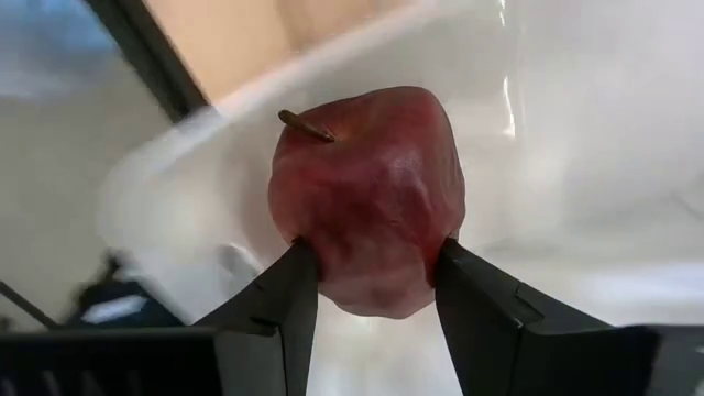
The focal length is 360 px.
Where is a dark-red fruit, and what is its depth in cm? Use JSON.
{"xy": [367, 188], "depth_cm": 9.2}
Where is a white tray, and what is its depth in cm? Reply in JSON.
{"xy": [594, 143], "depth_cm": 15.2}
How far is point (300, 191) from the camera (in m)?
0.10
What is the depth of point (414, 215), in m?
0.09
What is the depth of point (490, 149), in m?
0.16
